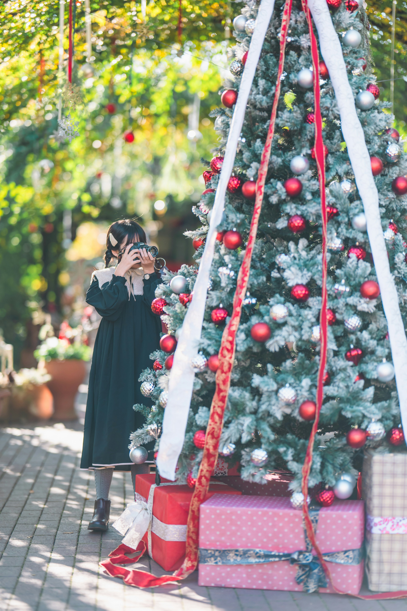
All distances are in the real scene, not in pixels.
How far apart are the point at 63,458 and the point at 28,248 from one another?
7.98 m

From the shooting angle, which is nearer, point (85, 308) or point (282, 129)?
point (282, 129)

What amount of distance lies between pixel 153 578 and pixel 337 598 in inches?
37.9

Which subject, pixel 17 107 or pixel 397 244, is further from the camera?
pixel 17 107

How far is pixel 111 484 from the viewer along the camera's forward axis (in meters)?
5.42

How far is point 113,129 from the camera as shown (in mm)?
9500

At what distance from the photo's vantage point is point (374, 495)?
317cm

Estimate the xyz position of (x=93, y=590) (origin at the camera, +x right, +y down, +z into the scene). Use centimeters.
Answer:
(-57, 148, 322)

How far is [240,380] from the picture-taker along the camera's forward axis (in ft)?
11.4

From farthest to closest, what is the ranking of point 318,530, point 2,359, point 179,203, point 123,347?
1. point 179,203
2. point 2,359
3. point 123,347
4. point 318,530

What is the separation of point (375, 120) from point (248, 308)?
1.27 metres

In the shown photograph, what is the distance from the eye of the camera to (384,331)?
3396 millimetres

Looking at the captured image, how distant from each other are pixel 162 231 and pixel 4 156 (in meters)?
10.6

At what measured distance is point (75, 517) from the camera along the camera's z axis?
447 centimetres

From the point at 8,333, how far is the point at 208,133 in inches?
232

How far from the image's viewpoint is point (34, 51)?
220 inches

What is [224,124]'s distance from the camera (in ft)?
11.9

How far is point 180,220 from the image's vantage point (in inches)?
709

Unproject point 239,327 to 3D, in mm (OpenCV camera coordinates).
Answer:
(195, 119, 3379)

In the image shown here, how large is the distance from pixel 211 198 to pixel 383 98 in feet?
12.3

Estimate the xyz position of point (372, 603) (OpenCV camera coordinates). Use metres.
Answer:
(0.84, 1.48, 3.08)

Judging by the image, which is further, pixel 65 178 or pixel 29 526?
pixel 65 178

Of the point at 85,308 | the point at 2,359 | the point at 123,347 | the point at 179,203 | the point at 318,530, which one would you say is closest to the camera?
the point at 318,530
